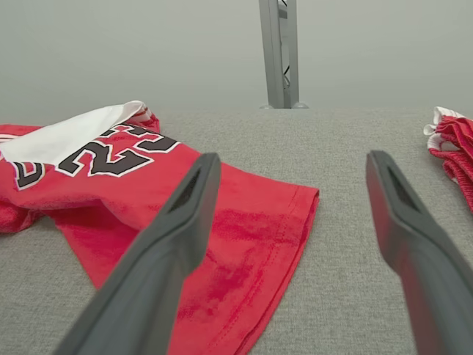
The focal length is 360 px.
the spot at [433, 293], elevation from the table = 0.13 m.
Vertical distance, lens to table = 0.19 m.
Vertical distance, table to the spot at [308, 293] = 0.00 m.
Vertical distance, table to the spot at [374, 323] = 0.00 m.
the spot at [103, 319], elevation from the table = 0.14 m.
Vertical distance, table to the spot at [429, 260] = 0.14 m.
